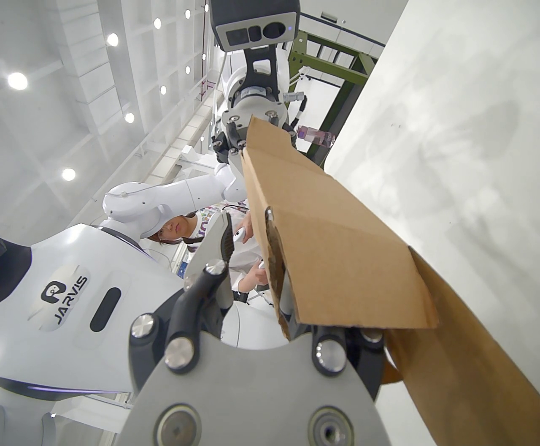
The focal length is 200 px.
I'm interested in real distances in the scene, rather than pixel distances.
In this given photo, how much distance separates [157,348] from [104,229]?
1.494 feet

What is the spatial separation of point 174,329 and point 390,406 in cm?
30.0

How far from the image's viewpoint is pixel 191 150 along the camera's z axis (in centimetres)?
547.2

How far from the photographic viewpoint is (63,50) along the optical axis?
2.927m

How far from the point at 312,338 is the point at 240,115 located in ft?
0.683

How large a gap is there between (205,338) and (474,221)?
244 mm

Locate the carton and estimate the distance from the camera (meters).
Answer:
(338,253), 0.081 meters

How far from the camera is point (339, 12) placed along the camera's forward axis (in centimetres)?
101.5

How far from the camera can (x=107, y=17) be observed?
325.9 centimetres

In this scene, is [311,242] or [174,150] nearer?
[311,242]

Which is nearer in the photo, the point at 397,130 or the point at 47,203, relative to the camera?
the point at 397,130

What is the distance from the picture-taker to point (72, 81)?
322.1 centimetres

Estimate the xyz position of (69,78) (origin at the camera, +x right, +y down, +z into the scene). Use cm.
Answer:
(-336.5, -228.6, 319.2)

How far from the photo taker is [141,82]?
171.97 inches

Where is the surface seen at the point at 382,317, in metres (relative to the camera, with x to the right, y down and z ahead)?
(0.043, 0.039, 0.069)

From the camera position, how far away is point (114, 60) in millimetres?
3724

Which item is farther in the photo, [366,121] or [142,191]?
[142,191]

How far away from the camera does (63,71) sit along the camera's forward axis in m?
3.078
